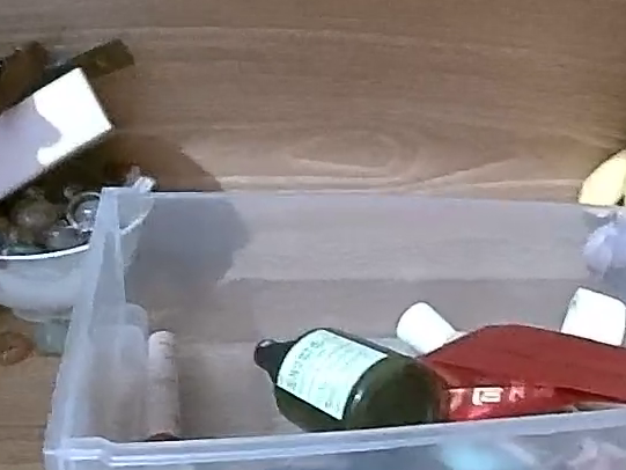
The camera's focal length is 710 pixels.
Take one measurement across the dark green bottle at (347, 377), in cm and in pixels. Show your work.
Real span: about 6.0 cm
Edges: (274, 382), (433, 372)
Apparent span = sqrt((433 - 274)^2 + (382 - 372)^2) = 159 px
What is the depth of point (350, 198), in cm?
31.0
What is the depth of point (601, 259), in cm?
36.1
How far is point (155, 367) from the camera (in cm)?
30.6
